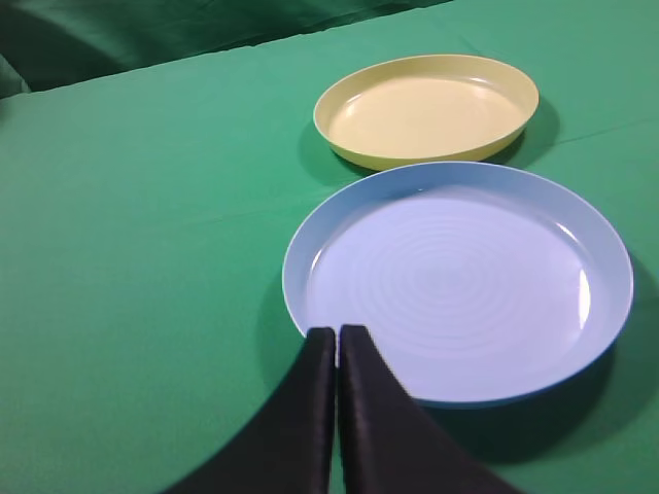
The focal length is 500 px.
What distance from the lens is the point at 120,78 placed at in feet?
2.202

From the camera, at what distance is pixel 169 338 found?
317mm

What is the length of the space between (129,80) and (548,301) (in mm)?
581

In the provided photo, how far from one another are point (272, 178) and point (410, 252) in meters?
0.159

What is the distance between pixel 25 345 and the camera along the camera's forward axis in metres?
0.332

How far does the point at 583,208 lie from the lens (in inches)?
12.28

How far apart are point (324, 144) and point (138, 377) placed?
265 mm

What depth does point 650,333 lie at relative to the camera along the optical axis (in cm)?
27.3

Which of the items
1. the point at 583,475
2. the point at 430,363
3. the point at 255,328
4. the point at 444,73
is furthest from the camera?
the point at 444,73

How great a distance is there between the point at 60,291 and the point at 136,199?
0.109 m

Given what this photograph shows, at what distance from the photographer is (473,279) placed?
0.312m

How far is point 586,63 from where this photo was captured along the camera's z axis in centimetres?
51.4

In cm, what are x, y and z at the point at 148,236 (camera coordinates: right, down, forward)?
(-14.3, 0.5, 40.2)

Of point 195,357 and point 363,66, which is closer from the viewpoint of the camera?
point 195,357

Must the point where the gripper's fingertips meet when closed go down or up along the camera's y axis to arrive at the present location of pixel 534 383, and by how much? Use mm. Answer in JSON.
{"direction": "down", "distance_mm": 41}

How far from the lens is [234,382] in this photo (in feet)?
0.937

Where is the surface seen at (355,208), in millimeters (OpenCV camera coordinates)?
(19, -16, 365)

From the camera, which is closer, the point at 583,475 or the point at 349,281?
the point at 583,475

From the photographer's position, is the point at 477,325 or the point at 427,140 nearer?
the point at 477,325

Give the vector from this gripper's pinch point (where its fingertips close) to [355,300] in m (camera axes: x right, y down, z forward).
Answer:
(0.014, 0.011, 0.190)

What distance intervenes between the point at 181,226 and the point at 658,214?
13.47 inches

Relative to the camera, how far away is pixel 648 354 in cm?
26.4

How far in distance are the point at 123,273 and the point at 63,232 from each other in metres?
0.090

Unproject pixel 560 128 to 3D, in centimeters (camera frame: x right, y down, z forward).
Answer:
(19.7, -8.7, 43.5)

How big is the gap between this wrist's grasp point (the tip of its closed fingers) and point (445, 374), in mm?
160

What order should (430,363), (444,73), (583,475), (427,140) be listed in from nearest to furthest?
1. (583,475)
2. (430,363)
3. (427,140)
4. (444,73)

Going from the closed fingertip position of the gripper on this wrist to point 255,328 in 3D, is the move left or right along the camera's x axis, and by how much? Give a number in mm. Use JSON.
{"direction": "left", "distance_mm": 48}
